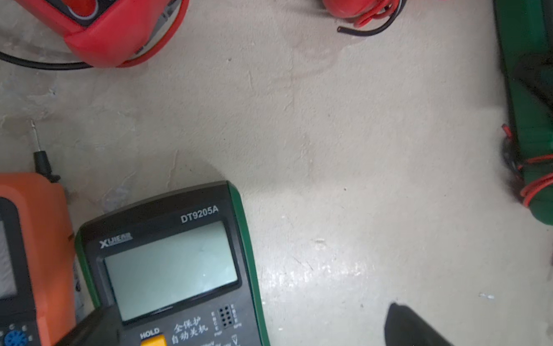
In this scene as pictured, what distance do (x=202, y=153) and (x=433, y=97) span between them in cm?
16.5

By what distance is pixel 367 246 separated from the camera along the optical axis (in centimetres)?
20.2

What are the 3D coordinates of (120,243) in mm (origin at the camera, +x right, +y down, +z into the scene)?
(-77, 32, 133)

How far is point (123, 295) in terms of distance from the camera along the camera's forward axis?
138 mm

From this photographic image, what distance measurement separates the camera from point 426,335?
0.083 meters

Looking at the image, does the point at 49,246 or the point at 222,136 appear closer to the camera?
the point at 49,246

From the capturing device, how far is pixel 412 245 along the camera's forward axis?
0.213 metres

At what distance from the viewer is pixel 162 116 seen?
0.514 feet

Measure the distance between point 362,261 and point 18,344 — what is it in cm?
19.0

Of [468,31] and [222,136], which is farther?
[468,31]

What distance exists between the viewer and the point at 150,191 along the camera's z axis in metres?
0.159

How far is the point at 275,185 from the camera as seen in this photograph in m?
0.180

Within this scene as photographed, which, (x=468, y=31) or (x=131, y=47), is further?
(x=468, y=31)

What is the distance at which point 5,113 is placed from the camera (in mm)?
135

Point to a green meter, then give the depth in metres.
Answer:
(178,300), 0.146 metres

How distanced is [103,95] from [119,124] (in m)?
0.017

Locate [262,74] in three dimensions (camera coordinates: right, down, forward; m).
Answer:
(-0.009, -0.057, 0.170)

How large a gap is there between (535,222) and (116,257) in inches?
12.01
